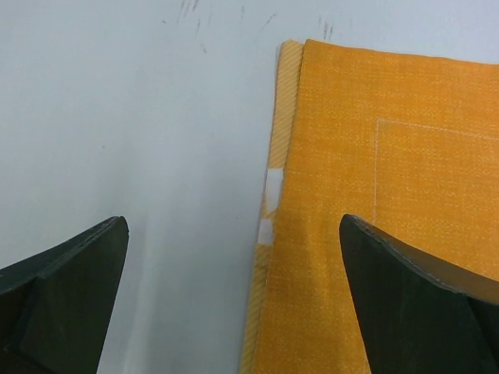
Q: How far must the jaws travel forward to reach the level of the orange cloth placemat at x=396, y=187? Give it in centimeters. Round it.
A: 4
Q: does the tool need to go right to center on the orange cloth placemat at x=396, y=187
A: Yes
